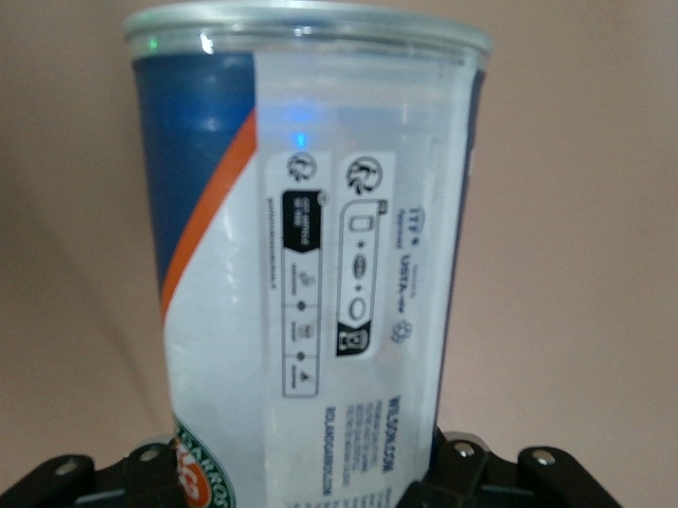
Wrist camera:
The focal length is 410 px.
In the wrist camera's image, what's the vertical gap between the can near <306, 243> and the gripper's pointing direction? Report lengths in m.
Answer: Up by 0.071 meters.
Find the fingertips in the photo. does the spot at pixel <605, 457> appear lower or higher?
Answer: Lower.
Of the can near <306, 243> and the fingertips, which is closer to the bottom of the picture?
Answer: The fingertips.
